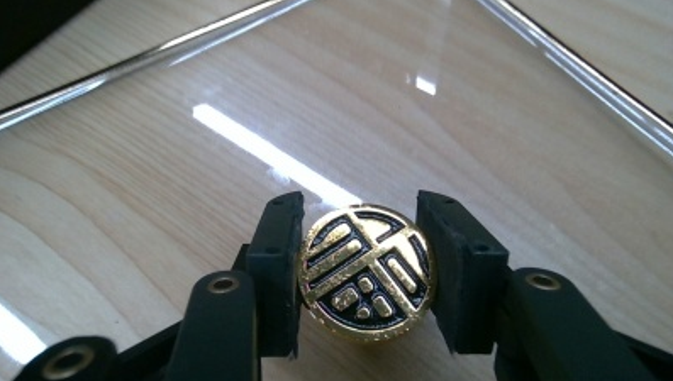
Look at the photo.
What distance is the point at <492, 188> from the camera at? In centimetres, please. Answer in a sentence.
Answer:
The distance between the lens and the point at <492, 188> is 13.1 centimetres.
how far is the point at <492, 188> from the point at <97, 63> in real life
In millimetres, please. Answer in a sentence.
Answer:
As the crow flies, the point at <97, 63> to the point at <492, 188> is 162 millimetres.
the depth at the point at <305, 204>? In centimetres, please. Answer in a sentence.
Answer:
From the viewpoint of this photo, the point at <305, 204> is 12.6 centimetres away.
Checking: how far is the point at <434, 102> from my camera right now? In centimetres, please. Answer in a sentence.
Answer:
The estimated depth of the point at <434, 102> from the camera is 14.5 centimetres.
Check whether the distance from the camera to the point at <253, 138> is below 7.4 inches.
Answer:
Yes
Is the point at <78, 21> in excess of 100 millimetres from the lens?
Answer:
Yes
